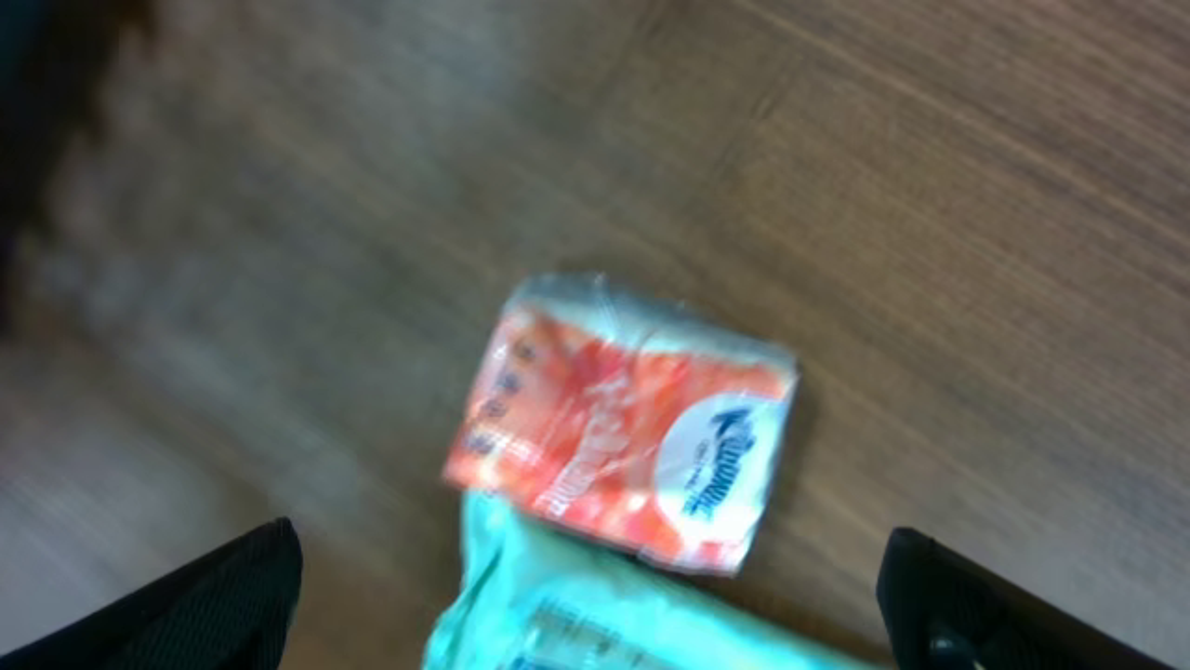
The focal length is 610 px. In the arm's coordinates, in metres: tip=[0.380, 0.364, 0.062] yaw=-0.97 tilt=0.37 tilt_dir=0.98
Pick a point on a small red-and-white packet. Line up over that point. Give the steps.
Small red-and-white packet: at (629, 401)
Going straight down, the gripper lands at: (617, 469)
Gap right in the image ≈ 0.002 m
Gap up in the image ≈ 0.016 m
Image right, in the arm's axes = (cos(yaw), sin(yaw)) = (cos(-0.97), sin(-0.97)) = (0.565, -0.825)
Image up, in the arm's axes = (-sin(yaw), cos(yaw)) = (0.825, 0.565)
Move = gap right * image right + gap up * image up = 0.002 * (0.565, -0.825) + 0.016 * (0.825, 0.565) = (0.014, 0.007) m
Target = tip + move = (0.380, 0.364) + (0.014, 0.007) = (0.394, 0.371) m
Length of the move = sqrt(0.014^2 + 0.007^2) = 0.016 m
Already lined up (within 0.02 m)? 0.016 < 0.02, so yes
